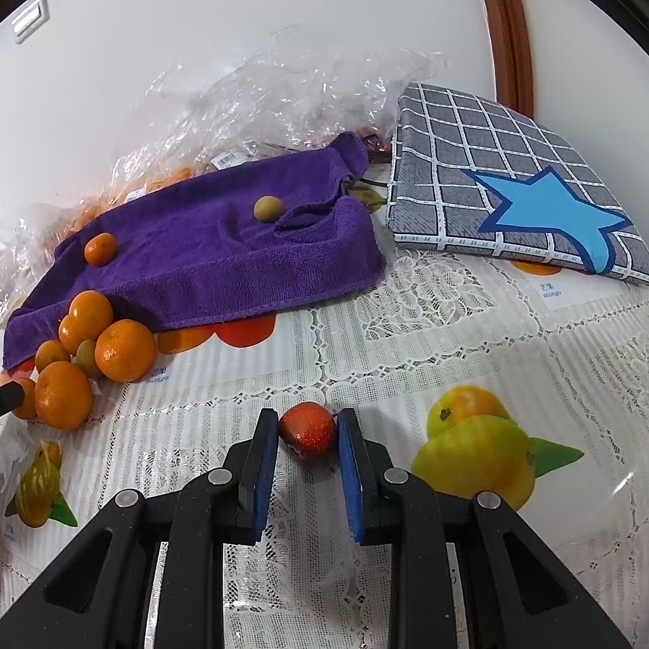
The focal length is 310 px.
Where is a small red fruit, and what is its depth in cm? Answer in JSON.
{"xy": [308, 424], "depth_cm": 10.9}
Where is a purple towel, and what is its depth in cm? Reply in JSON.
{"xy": [252, 260], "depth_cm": 15.8}
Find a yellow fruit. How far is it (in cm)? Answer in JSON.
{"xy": [483, 454], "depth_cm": 10.3}
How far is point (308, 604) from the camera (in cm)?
7.8
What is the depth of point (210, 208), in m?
0.30
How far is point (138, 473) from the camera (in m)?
0.13
